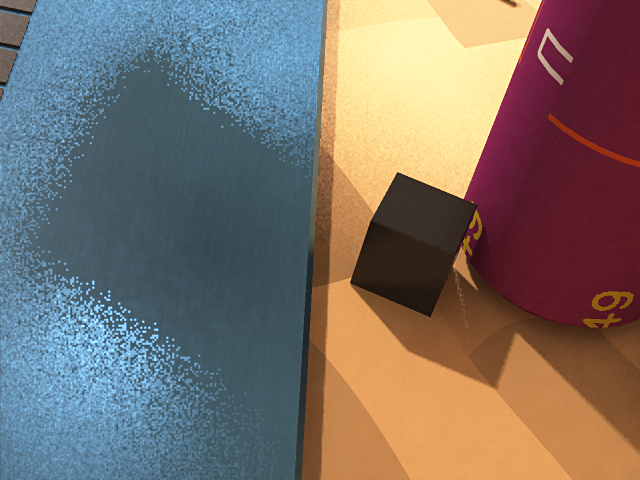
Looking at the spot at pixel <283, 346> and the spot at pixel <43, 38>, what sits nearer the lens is the spot at pixel <283, 346>.
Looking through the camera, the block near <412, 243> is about 0.35 meters away.
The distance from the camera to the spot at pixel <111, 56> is 0.40 meters.
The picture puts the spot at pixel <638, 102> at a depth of 0.32 meters.
